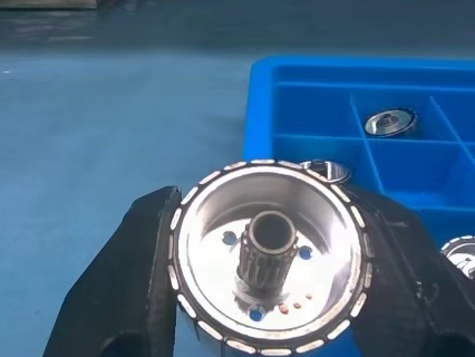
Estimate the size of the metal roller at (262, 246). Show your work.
Physical size ≈ 3.8 cm
Endpoints: (224, 169), (314, 349)
Size in the image = √((314 − 224)² + (349 − 169)²) = 201 px
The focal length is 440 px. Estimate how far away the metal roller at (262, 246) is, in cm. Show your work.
Distance from the camera = focal length × physical size ÷ size in the image = 440 × 3.8 ÷ 201 = 8.3 cm
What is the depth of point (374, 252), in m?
0.08
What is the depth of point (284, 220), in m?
0.08
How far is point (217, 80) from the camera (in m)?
0.40
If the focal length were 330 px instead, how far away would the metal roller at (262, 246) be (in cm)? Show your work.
Distance from the camera = focal length × physical size ÷ size in the image = 330 × 3.8 ÷ 201 = 6.2 cm
